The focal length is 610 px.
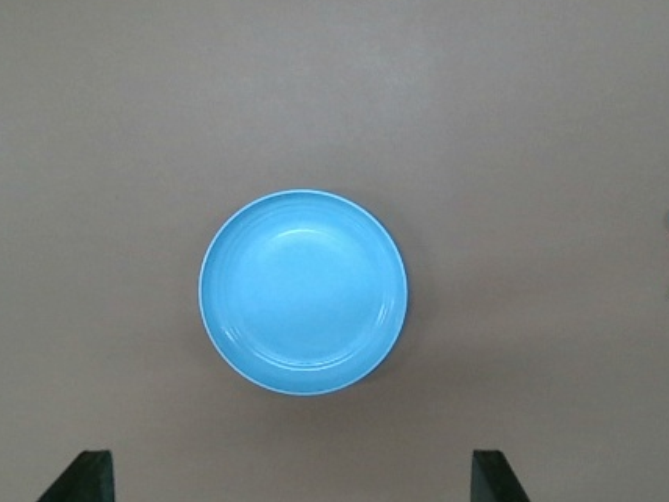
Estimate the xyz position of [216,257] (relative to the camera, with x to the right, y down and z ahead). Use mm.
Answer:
(-113, 6, 579)

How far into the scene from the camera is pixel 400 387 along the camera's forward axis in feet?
1.994

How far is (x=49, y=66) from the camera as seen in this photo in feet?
1.895

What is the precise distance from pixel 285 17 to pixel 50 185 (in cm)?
28.2

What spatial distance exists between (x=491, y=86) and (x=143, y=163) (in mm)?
343

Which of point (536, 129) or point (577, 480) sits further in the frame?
point (577, 480)

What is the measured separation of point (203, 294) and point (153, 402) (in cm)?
13.3

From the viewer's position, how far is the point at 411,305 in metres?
0.597

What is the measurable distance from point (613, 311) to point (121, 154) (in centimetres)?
50.5

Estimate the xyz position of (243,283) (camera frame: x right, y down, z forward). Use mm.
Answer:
(-89, 32, 593)

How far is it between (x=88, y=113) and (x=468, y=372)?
451 millimetres

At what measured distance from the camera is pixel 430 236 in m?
0.588

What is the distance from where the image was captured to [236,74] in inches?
22.57

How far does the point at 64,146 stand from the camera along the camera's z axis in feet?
1.927

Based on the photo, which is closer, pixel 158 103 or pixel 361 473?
pixel 158 103

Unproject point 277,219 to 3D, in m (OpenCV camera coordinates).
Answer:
(-0.055, -0.030, 0.583)

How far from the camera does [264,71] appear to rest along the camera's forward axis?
57.2cm

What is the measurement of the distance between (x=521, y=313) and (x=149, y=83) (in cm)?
42.4

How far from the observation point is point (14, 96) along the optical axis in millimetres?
582

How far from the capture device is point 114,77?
0.577 meters

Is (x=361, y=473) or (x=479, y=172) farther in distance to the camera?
(x=361, y=473)
